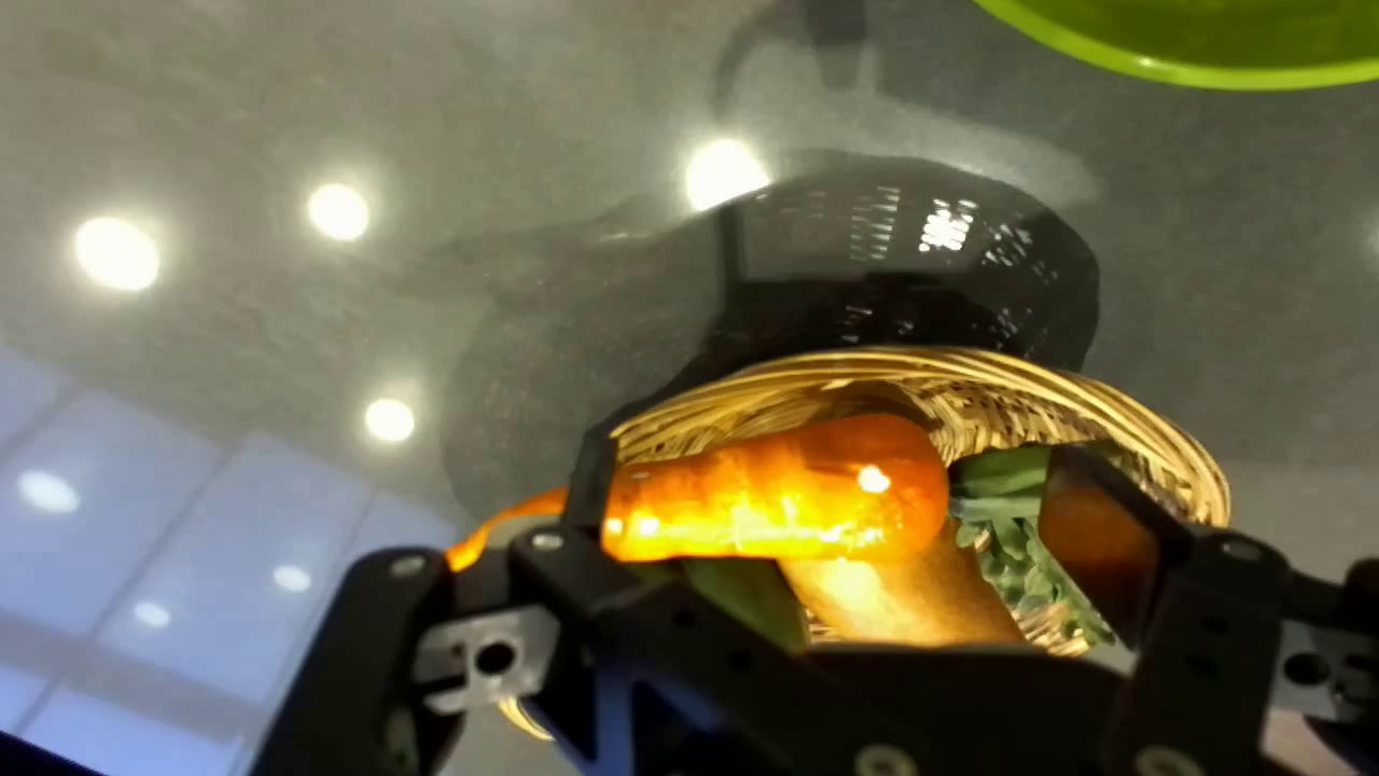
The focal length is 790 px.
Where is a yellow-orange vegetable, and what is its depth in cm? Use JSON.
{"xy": [825, 488], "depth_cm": 20.5}
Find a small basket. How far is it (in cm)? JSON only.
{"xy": [993, 413], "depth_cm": 26.9}
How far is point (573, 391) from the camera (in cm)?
29.4
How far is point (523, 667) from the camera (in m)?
0.11
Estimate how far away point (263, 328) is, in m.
0.28
